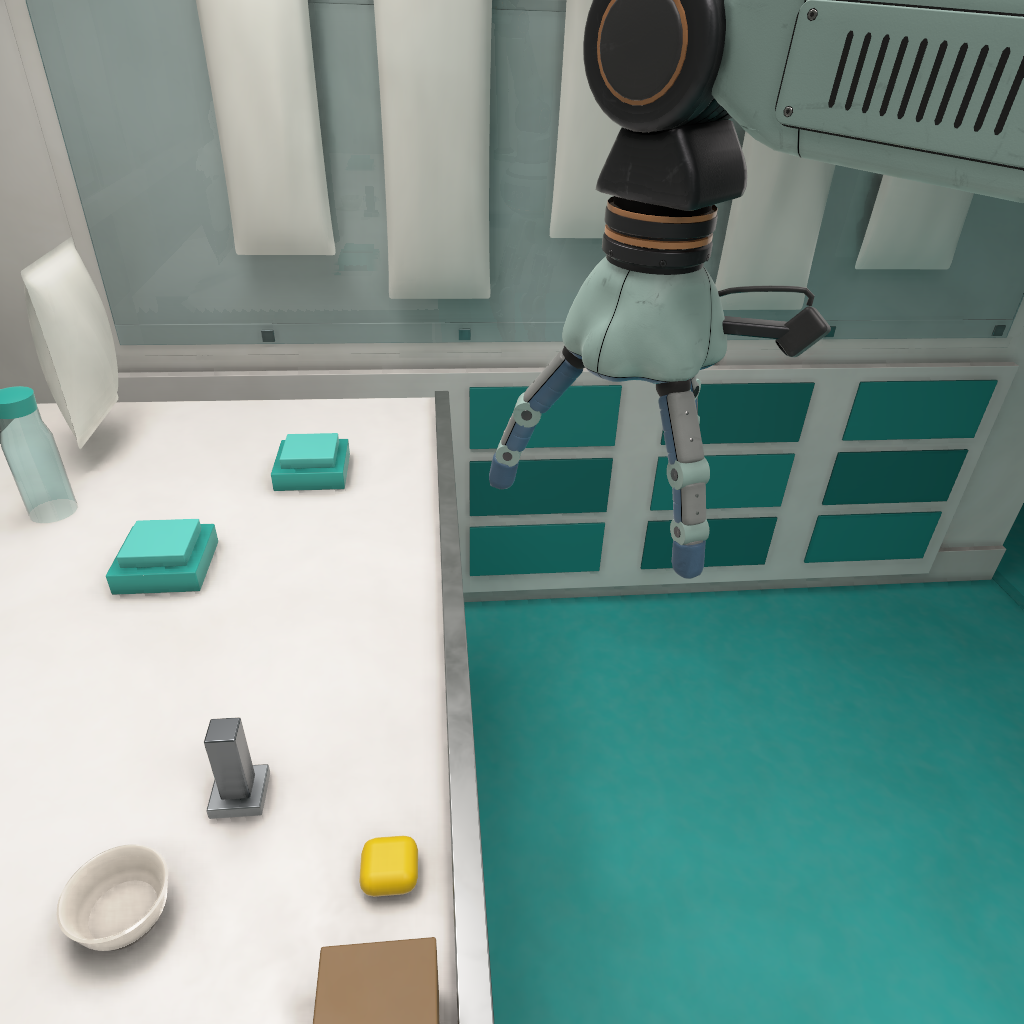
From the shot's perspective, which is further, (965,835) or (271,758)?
(965,835)

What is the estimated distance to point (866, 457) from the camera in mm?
2179

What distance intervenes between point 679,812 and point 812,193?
144.9 centimetres

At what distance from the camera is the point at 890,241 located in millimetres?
1785

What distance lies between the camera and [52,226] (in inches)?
65.26

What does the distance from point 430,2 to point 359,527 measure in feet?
3.318

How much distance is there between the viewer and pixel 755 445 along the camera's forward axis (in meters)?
2.125

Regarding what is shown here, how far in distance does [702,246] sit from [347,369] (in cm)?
161.5

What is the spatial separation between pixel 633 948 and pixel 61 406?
146.4 cm

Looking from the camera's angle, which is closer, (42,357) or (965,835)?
(42,357)

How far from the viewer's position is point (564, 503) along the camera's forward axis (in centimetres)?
216.3

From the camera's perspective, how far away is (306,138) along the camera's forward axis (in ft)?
5.025

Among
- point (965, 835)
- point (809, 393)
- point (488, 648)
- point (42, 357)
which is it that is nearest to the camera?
point (42, 357)

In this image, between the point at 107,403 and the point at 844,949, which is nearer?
the point at 107,403

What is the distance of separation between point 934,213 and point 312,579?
163.3 cm

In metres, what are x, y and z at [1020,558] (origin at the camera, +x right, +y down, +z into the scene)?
(1.787, 0.163, 2.645)

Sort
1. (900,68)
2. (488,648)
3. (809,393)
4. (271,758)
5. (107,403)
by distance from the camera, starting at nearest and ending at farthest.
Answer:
(900,68) → (271,758) → (107,403) → (809,393) → (488,648)

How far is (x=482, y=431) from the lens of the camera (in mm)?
2005

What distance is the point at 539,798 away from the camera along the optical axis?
1789 millimetres

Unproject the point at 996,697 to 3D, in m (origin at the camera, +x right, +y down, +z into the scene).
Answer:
(1.351, 0.517, 2.100)

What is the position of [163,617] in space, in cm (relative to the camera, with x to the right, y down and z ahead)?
(-47.2, 14.3, 102.0)

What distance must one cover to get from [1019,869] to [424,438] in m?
1.618

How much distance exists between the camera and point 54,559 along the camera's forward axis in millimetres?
1115
